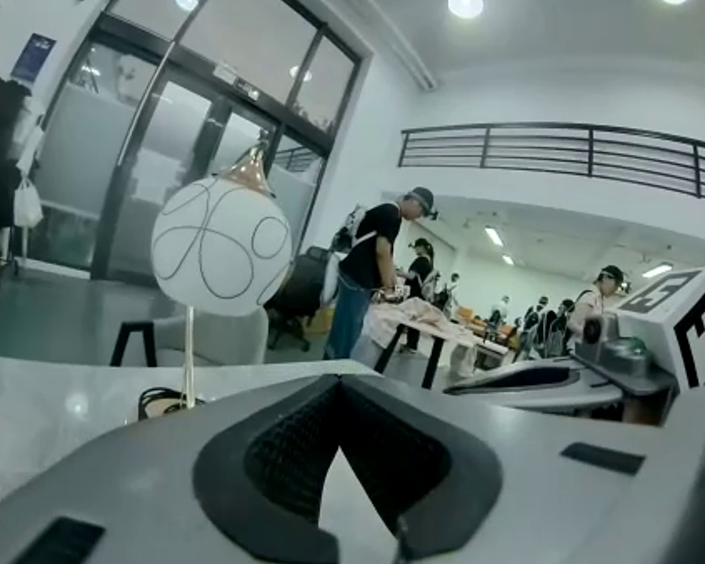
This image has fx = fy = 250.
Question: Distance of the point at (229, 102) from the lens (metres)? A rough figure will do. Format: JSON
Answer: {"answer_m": 2.3}

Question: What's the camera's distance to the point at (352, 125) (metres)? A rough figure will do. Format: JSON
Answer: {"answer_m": 3.2}

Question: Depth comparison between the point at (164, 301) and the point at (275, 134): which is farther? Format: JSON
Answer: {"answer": "point at (275, 134)"}

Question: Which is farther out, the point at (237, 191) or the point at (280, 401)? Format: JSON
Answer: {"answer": "point at (237, 191)"}

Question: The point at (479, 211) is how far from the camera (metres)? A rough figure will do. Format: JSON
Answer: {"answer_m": 3.6}

